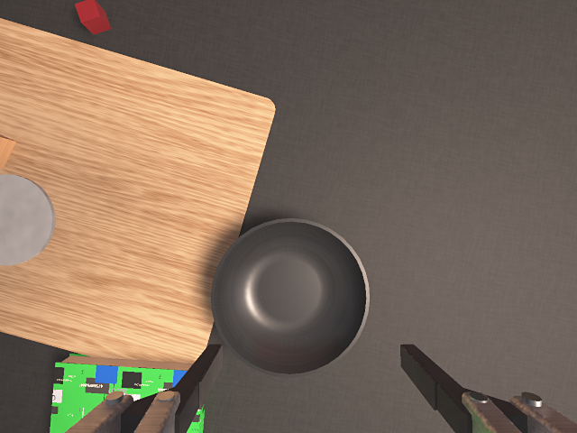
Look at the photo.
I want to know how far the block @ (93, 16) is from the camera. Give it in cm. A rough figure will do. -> 27 cm
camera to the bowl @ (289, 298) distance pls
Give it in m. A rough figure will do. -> 0.29 m
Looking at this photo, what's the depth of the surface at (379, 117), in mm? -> 297 mm
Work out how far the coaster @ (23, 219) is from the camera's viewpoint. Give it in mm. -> 283 mm
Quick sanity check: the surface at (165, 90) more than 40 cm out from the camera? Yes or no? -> no
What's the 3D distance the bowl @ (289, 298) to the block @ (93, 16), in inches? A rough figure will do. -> 13 in
